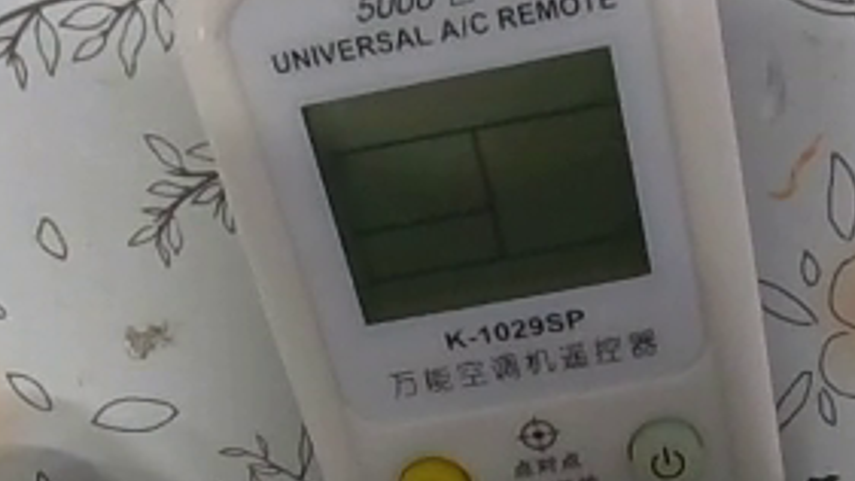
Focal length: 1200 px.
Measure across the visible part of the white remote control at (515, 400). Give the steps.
Real span ≈ 4.8 cm
Opposite edges: (315, 440), (763, 352)
Apparent span = √((763 - 315)² + (440 - 352)²) = 457 px
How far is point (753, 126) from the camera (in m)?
0.134
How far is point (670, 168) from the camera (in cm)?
11.3
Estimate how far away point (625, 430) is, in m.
0.125
